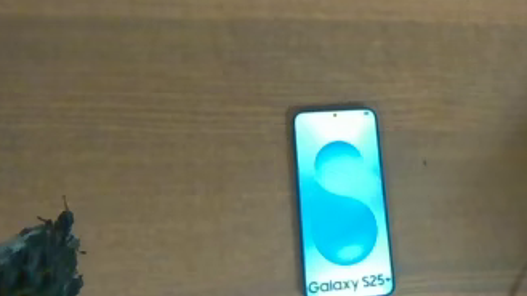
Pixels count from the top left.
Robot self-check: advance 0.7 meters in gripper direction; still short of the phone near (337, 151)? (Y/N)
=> N.
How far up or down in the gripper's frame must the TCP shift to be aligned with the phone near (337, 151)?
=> Down 0.187 meters.
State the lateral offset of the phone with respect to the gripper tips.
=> Right 0.009 meters.
